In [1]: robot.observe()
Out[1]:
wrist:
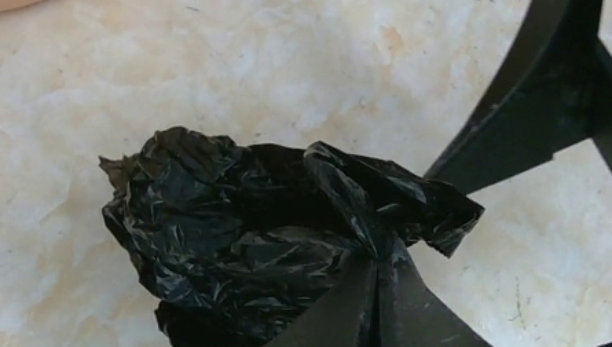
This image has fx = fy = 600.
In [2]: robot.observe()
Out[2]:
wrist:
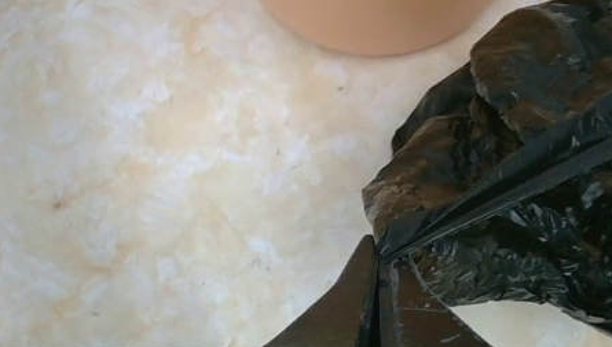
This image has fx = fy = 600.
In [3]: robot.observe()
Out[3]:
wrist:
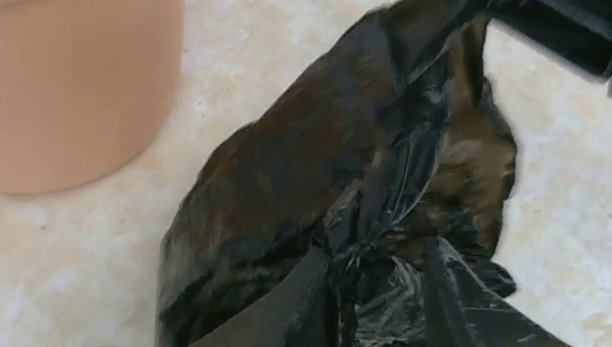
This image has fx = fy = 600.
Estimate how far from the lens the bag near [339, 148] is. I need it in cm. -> ~21.7 centimetres
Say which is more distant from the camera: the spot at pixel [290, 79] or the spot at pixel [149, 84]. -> the spot at pixel [290, 79]
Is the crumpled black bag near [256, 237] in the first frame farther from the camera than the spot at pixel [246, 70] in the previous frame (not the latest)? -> no
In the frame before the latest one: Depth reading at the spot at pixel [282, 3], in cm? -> ~38.6 centimetres
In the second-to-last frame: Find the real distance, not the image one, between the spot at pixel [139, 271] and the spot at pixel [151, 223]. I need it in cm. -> ~3.3 centimetres
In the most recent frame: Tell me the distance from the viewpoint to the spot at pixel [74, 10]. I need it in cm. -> ~28.7 centimetres
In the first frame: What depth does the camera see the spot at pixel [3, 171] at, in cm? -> ~31.6 centimetres
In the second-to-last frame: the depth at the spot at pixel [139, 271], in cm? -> ~41.5 centimetres
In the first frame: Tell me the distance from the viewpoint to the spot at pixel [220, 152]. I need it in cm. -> ~19.3 centimetres
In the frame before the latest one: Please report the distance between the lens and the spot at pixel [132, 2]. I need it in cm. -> ~48.0 centimetres
